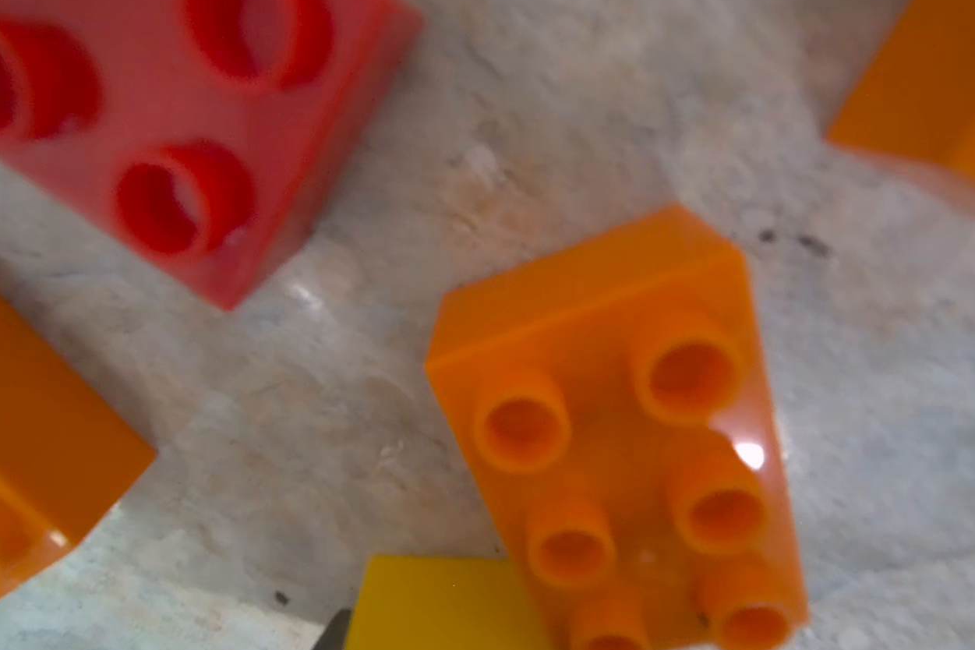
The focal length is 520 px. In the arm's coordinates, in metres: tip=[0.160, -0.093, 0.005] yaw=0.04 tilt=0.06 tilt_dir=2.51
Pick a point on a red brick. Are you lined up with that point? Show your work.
Red brick: at (76, 40)
Where the gripper would land: (463, 624)
Gap right in the picture ≈ -0.030 m
Gap up in the picture ≈ 0.088 m
Picture right, in the arm's axes = (cos(yaw), sin(yaw)) = (cos(0.04), sin(0.04)) = (0.999, 0.040)
Picture up, in the arm's axes = (-sin(yaw), cos(yaw)) = (-0.040, 0.999)
Move = gap right · picture right + gap up · picture up = -0.030 · (0.999, 0.040) + 0.088 · (-0.040, 0.999) = (-0.033, 0.087) m
New position = tip + move = (0.160, -0.093) + (-0.033, 0.087) = (0.127, -0.006) m
Length of the move = √((-0.033)² + 0.087²) = 0.093 m
Lined up (within 0.02 m)? 0.093 ≥ 0.02, so no
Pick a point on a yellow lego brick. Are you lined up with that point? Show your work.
Yellow lego brick: at (450, 648)
Where the gripper would land: (463, 624)
Gap right in the picture ≈ -0.001 m
Gap up in the picture ≈ 0.017 m (measured parallel to the ground, though from here the point appears below the landing spot)
Picture right, in the arm's axes = (cos(yaw), sin(yaw)) = (cos(0.04), sin(0.04)) = (0.999, 0.040)
Picture up, in the arm's axes = (-sin(yaw), cos(yaw)) = (-0.040, 0.999)
Move = gap right · picture right + gap up · picture up = -0.001 · (0.999, 0.040) + 0.017 · (-0.040, 0.999) = (-0.002, 0.017) m
New position = tip + move = (0.160, -0.093) + (-0.002, 0.017) = (0.158, -0.076) m
Length of the move = √((-0.002)² + 0.017²) = 0.017 m
Lined up (within 0.02 m)? 0.017 < 0.02, so yes
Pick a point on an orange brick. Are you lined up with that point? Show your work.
Orange brick: at (619, 439)
Where the gripper would land: (463, 624)
Gap right in the picture ≈ 0.017 m
Gap up in the picture ≈ 0.054 m
Picture right, in the arm's axes = (cos(yaw), sin(yaw)) = (cos(0.04), sin(0.04)) = (0.999, 0.040)
Picture up, in the arm's axes = (-sin(yaw), cos(yaw)) = (-0.040, 0.999)
Move = gap right · picture right + gap up · picture up = 0.017 · (0.999, 0.040) + 0.054 · (-0.040, 0.999) = (0.015, 0.055) m
New position = tip + move = (0.160, -0.093) + (0.015, 0.055) = (0.175, -0.038) m
Length of the move = √(0.015² + 0.055²) = 0.057 m
Lined up (within 0.02 m)? 0.057 ≥ 0.02, so no
